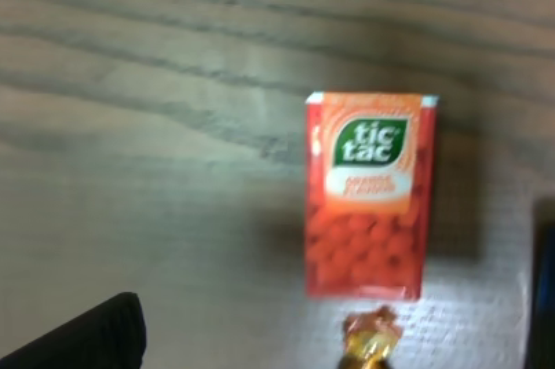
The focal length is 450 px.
<question>With pixel columns counted from the left edge, is the orange box @ 369,193's column minus the centre column positive or negative?
[a] negative [b] positive</question>
<answer>[b]</answer>
<question>Going by the picture, should the orange box @ 369,193 be shifted left or right to make it more off-centre?
[a] left [b] right</question>
<answer>[b]</answer>
